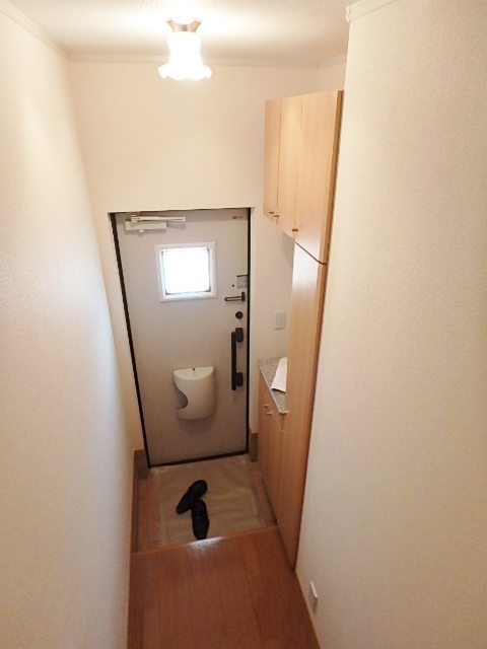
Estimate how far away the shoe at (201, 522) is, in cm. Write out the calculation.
Edges: (198, 499), (202, 540)
True span parallel to the image plane: about 26.0 cm
Span in the image = sqrt((202 - 198)^2 + (540 - 499)^2) = 41 px
Focal length: about 390 px
Depth = focal length * true span / span in the image = 390 * 26.0 / 41 = 247.3 cm
